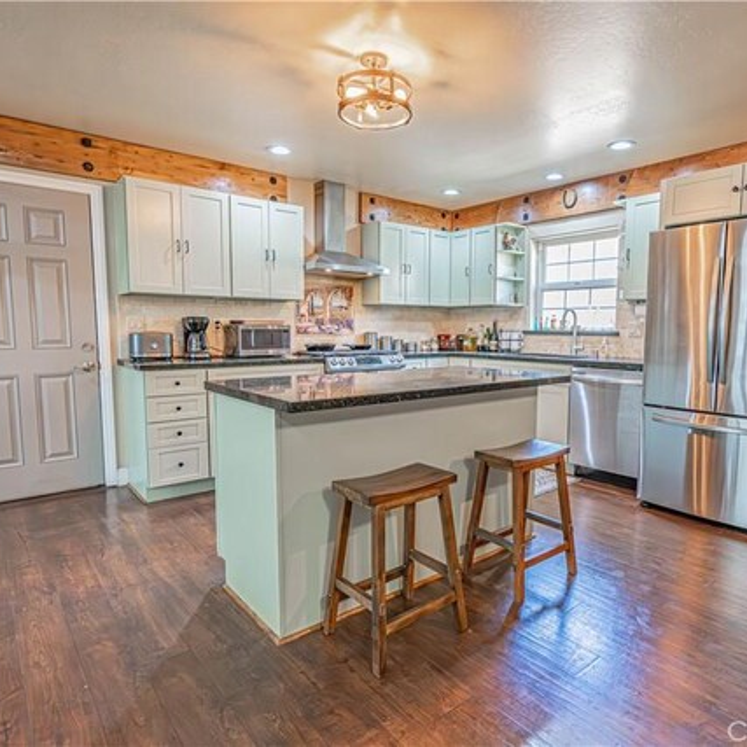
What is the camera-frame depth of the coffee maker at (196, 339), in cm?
407.0
